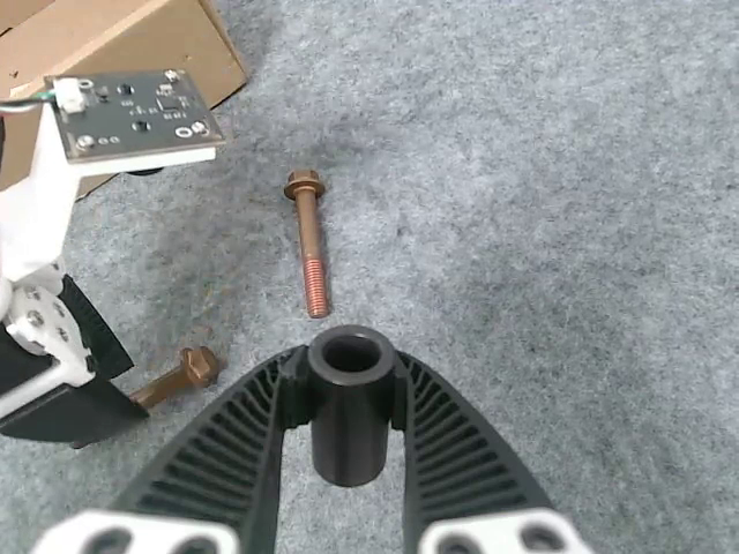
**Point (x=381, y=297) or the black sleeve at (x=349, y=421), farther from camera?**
point (x=381, y=297)

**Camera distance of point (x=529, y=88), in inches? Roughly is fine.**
10 inches

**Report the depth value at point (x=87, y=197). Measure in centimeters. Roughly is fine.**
30 centimeters

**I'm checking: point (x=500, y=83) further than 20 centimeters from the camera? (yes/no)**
yes

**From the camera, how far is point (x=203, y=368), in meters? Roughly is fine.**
0.23 meters

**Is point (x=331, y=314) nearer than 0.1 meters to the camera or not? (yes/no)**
no

